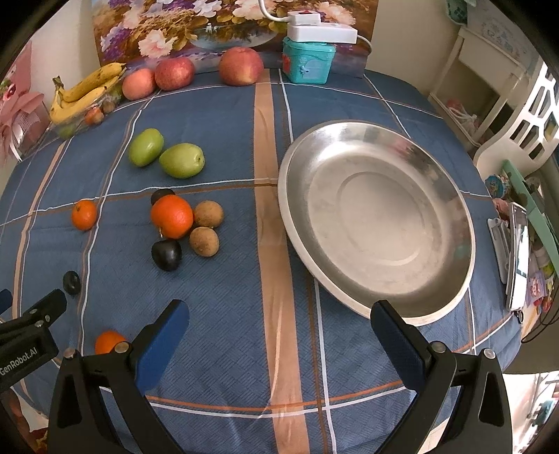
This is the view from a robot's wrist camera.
Input: Say how much deeper the spot at (x=423, y=100) sits than the spot at (x=402, y=397).
Options: 12.7 inches | 8.8 inches
Output: 8.8 inches
Input: How far off is the spot at (x=201, y=293) from whoever took this picture?
Options: 16.5 inches | 34.9 inches | 7.8 inches
Output: 7.8 inches
Input: Could you figure out which of the spot at (x=392, y=332) and the spot at (x=314, y=329) is farther away?
Options: the spot at (x=314, y=329) | the spot at (x=392, y=332)
Output: the spot at (x=314, y=329)
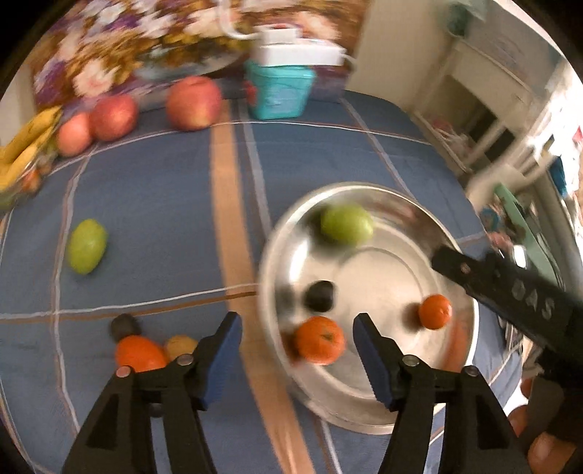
Input: Say how much deeper the spot at (x=469, y=156) sits than the spot at (x=299, y=283).
Options: 10.3 inches | 15.7 inches | 4.4 inches | 6.8 inches
Output: 6.8 inches
Input: How far off is the spot at (x=291, y=144) from whoever took this picture?
Options: 10.5 inches | 19.0 inches
Output: 10.5 inches
Input: Could you figure out which of the spot at (x=476, y=225) and the spot at (x=134, y=351) is farther away?
Options: the spot at (x=134, y=351) | the spot at (x=476, y=225)
Output: the spot at (x=476, y=225)
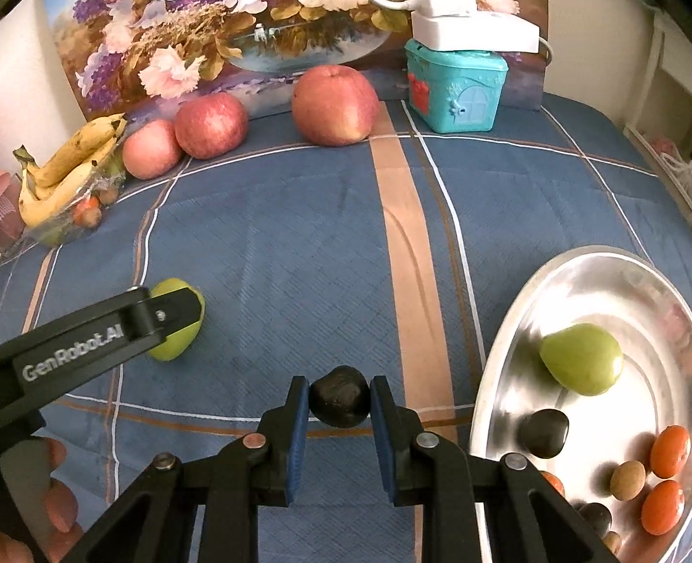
Input: Say how much deeper the spot at (x=214, y=74) sits than the spot at (x=305, y=84).
Options: 3.4 inches | 1.6 inches | 0.8 inches
Output: 1.6 inches
Input: How far off is the spot at (x=117, y=403) from whoever took this picture?
Options: 3.4 inches | 9.8 inches | 5.8 inches
Output: 5.8 inches
Input: Could you figure out which of the spot at (x=545, y=124) and the spot at (x=317, y=290) is farther away?
Options: the spot at (x=317, y=290) | the spot at (x=545, y=124)
Output: the spot at (x=545, y=124)
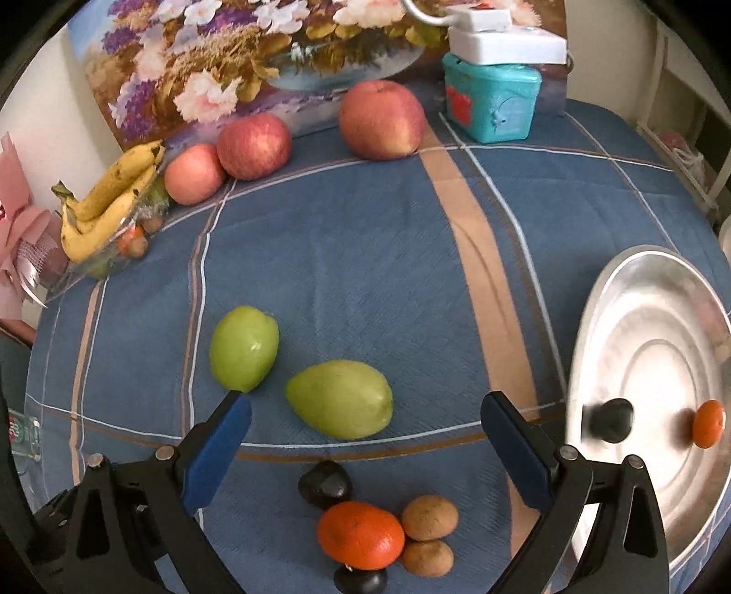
Input: Say how much deeper the spot at (x=437, y=495) sits than the spot at (x=224, y=452).
Options: 1.2 inches | 2.3 inches
Output: 1.2 inches
Input: How far off is the spot at (x=242, y=532) from whoever took this picture?
Options: 4.7 inches | 10.1 inches
Output: 4.7 inches
